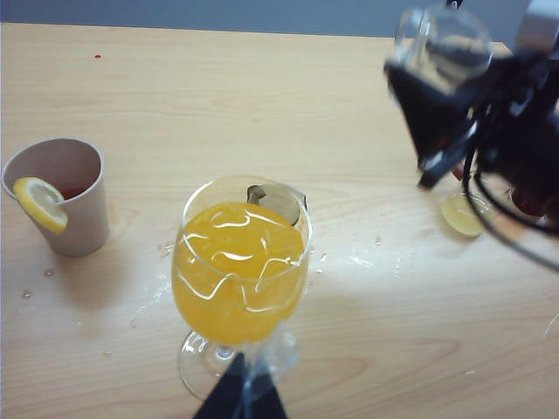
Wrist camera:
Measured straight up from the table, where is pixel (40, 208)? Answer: 110 mm.
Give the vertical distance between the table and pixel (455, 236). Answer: 0 mm.
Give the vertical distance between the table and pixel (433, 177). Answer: 185 mm.
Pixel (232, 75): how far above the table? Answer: 0 mm.
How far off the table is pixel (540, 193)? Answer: 189 mm.
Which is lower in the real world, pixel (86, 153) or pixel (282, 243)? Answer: Pixel (86, 153).
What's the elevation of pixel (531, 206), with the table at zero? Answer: 176 mm.
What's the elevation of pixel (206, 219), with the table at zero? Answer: 175 mm.
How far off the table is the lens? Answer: 358 mm.
